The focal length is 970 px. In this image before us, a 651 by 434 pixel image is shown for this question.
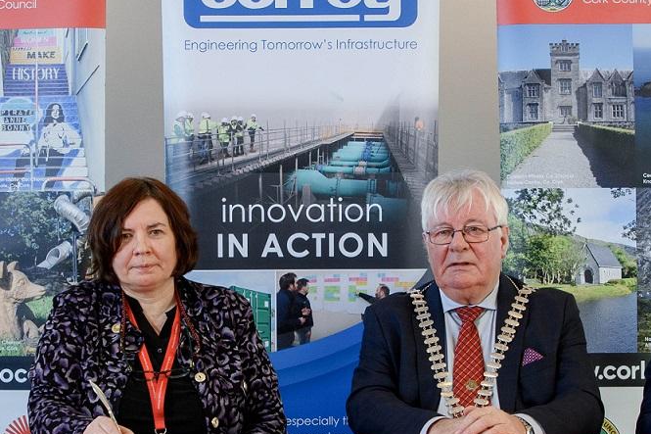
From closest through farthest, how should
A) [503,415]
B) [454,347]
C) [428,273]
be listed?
[503,415] → [454,347] → [428,273]

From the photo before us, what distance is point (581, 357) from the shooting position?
2.37 m

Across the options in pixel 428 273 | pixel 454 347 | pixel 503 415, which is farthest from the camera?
pixel 428 273

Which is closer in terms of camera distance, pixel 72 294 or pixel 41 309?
pixel 72 294

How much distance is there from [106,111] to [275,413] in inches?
79.7

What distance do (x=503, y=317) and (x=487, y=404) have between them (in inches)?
9.0

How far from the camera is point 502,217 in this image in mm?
2402

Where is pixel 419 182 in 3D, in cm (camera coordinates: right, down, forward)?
(36, -13, 374)

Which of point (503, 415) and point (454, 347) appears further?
point (454, 347)

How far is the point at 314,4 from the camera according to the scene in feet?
12.3

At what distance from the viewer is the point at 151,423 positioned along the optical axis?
2360mm

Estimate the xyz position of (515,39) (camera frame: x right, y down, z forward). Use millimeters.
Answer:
(734, -678, 3842)

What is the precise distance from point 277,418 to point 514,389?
0.61 metres

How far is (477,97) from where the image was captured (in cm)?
431

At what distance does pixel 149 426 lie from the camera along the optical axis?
2355 mm

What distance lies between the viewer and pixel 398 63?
12.3ft

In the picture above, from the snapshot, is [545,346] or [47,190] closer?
[545,346]

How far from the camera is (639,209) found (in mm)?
3800

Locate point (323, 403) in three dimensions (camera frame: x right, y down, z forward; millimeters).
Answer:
(-8, 726, 3721)

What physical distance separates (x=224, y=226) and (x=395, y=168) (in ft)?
2.26

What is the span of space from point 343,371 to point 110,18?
184cm

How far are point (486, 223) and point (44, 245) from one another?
2.07 metres

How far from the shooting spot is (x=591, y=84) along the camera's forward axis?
3.83 m
